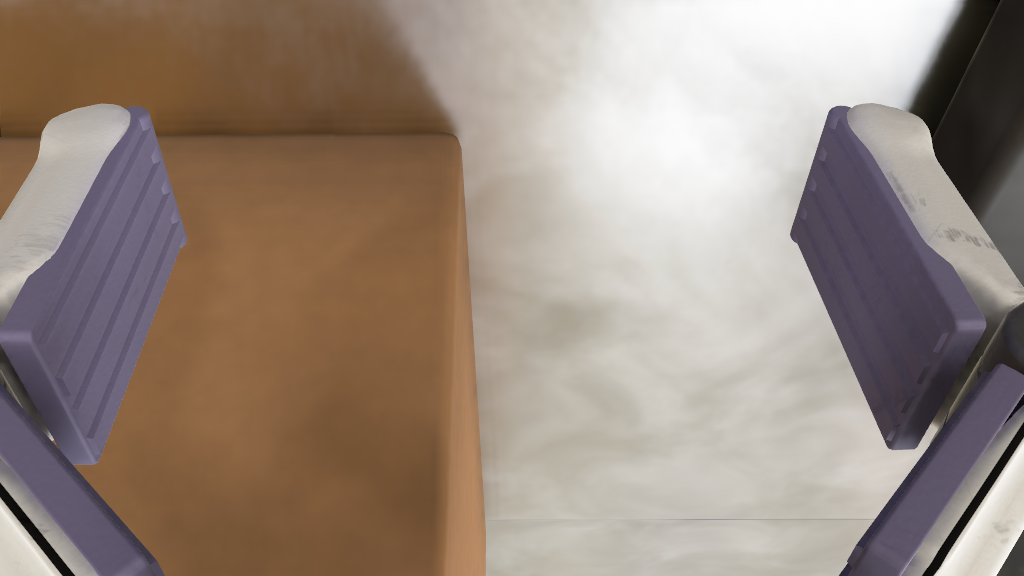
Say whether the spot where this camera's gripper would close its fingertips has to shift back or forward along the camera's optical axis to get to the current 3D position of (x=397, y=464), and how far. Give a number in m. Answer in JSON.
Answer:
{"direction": "forward", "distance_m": 0.024}

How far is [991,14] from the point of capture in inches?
7.60

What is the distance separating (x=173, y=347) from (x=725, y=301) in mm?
164

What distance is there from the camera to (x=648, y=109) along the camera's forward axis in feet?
0.70

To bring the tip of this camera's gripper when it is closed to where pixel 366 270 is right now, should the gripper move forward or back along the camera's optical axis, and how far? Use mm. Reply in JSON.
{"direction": "forward", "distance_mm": 52}

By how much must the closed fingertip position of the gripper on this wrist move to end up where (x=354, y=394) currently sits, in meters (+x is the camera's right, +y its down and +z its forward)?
(-0.027, 0.038, 0.034)

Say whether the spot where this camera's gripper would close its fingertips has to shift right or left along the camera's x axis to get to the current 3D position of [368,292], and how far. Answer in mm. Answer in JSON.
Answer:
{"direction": "left", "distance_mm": 27}

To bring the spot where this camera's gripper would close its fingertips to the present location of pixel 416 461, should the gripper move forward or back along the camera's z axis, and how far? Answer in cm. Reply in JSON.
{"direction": "forward", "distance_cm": 2.5}

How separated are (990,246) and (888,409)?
0.92 inches

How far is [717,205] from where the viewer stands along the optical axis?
239 mm

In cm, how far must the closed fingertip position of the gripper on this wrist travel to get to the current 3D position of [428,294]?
5.4

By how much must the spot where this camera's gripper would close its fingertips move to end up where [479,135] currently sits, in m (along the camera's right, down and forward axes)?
(-0.005, -0.020, 0.083)

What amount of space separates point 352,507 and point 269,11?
107mm

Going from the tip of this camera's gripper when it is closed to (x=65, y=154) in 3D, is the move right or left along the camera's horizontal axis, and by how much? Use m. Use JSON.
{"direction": "left", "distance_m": 0.055}

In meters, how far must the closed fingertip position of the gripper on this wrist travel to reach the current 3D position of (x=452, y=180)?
0.07

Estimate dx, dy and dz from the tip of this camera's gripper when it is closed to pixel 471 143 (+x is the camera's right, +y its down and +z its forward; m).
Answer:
(-0.007, -0.018, 0.085)

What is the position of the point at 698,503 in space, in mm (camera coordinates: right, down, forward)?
(81, 94, 386)

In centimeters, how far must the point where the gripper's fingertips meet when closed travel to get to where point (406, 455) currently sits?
5.7

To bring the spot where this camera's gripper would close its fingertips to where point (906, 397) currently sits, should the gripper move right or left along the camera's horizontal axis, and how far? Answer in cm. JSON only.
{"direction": "right", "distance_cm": 5.1}

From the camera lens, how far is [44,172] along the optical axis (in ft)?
0.37
